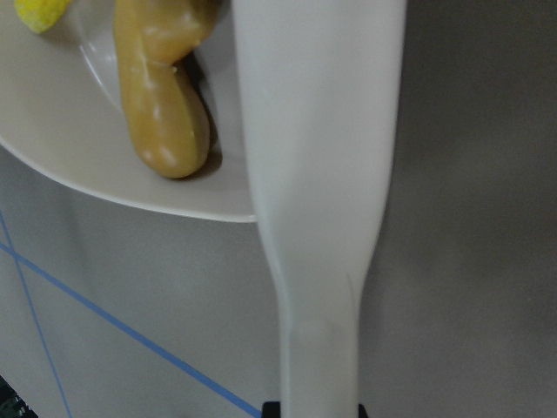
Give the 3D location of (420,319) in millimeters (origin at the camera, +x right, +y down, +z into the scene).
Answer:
(59, 46, 167)

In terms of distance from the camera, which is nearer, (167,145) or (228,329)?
(167,145)

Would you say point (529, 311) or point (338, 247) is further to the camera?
point (529, 311)

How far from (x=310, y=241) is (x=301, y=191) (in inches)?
0.59

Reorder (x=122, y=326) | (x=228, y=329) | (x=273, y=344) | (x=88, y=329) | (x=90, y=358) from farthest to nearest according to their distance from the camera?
(x=90, y=358) → (x=88, y=329) → (x=122, y=326) → (x=228, y=329) → (x=273, y=344)

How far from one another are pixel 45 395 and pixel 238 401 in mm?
517

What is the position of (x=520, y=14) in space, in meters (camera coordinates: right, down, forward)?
(0.067, -0.054, 0.112)

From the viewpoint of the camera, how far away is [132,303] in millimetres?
325

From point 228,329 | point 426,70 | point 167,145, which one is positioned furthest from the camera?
point 228,329

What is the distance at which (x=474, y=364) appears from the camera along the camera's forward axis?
159 millimetres

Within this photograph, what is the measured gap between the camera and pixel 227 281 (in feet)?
0.78

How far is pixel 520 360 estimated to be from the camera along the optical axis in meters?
0.15

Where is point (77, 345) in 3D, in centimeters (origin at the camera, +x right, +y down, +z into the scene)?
(-22.6, 15.3, 44.8)

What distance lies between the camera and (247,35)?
0.11 meters

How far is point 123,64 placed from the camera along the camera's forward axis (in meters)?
0.17

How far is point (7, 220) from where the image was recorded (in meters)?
0.45

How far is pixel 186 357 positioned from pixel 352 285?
0.728ft

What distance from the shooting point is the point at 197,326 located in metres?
0.28

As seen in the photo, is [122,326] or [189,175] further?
[122,326]

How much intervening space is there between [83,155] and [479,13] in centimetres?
17.8

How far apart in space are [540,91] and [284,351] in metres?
0.11

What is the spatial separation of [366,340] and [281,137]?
0.390ft

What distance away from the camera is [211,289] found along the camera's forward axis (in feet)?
0.82
